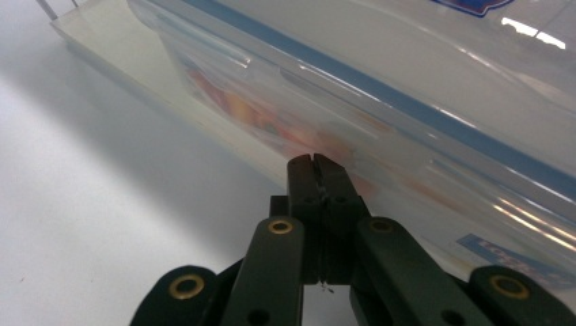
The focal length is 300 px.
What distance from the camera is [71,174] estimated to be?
0.152 metres

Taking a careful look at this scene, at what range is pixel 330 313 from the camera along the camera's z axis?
12.2 cm

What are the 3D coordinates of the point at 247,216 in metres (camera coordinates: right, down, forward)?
(-0.019, 0.026, 0.141)

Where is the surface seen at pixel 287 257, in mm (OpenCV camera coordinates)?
(0, 19, 60)

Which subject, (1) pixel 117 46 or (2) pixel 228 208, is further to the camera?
(1) pixel 117 46

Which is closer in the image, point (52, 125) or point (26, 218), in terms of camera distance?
point (26, 218)

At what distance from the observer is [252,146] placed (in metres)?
0.158

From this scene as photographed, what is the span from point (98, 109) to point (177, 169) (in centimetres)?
6.6

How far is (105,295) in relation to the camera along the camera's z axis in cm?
12.5

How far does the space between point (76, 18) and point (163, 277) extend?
8.16 inches

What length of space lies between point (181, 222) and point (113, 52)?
0.373 feet

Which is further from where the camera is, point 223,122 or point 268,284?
point 223,122

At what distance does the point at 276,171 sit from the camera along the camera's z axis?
14.7cm

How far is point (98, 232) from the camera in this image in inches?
5.41

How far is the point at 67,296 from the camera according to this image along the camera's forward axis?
125 mm

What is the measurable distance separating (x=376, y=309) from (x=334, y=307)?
0.209 feet

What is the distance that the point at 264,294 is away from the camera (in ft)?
0.167
